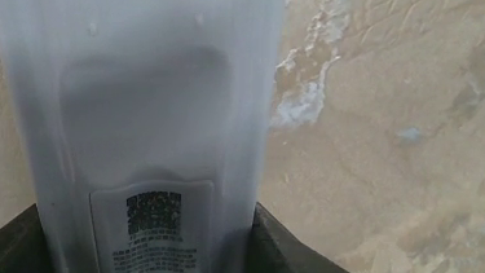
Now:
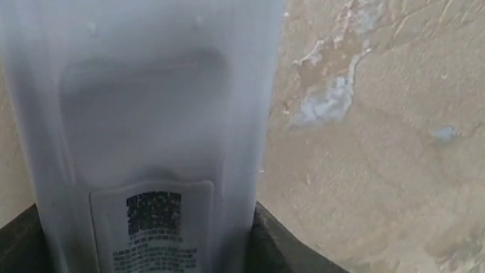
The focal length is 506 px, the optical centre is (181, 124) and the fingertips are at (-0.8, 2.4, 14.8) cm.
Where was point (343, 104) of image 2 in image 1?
[316, 107]
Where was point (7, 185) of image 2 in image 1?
[7, 186]
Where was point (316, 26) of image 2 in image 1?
[289, 36]
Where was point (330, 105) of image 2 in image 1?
[304, 108]
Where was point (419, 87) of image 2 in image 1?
[385, 91]
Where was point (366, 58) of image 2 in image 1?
[335, 65]
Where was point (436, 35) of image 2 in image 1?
[398, 43]
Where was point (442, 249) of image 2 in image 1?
[414, 243]
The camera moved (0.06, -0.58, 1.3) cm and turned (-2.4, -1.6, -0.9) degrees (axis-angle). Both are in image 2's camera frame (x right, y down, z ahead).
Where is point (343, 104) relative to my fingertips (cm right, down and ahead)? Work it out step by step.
In image 1: (316, 107)
Lens distortion: small
Corrected for the turn = (316, 107) rotated by (2.4, 1.6, 0.9) degrees = (332, 88)
Disparity in y = 88 - 104 = -16 px
Pixels from centre = 88 - 124 = -36 px
Depth = (focal length · move down - pixels from centre · move ahead) / disparity = (506 · (-0.58) - (-36) · 1.3) / (-16) = (-293.48 - (-46.8)) / (-16) = -246.68 / (-16) = 15.4 cm
Right of the camera = (x - centre x) · depth / focal length = (343 - 181) · 15.4 / 506 = 4.9 cm
Down from the camera = (y - centre y) · depth / focal length = (104 - 124) · 15.4 / 506 = -0.6 cm
Offset = (right, down, depth) - fingertips = (4.9, -0.6, 15.4) - (-0.8, 2.4, 14.8) = (5.7, -3.0, 0.6) cm
Between the fingers? no
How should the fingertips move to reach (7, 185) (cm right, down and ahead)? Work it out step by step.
In image 1: (7, 186)
Lens distortion: small
Corrected for the turn = (7, 186) rotated by (2.4, 1.6, 0.9) degrees = (23, 162)
Disparity in y = 162 - 185 = -23 px
Pixels from centre = 162 - 124 = 38 px
Depth = (focal length · move down - pixels from centre · move ahead) / disparity = (506 · (-0.58) - 38 · 1.3) / (-23) = (-293.48 - 49.4) / (-23) = -342.88 / (-23) = 14.9 cm
Right of the camera = (x - centre x) · depth / focal length = (7 - 181) · 14.9 / 506 = -5.1 cm
Down from the camera = (y - centre y) · depth / focal length = (185 - 124) · 14.9 / 506 = 1.8 cm
Offset = (right, down, depth) - fingertips = (-5.1, 1.8, 14.9) - (-0.8, 2.4, 14.8) = (-4.3, -0.6, 0.1) cm
Between the fingers? maybe
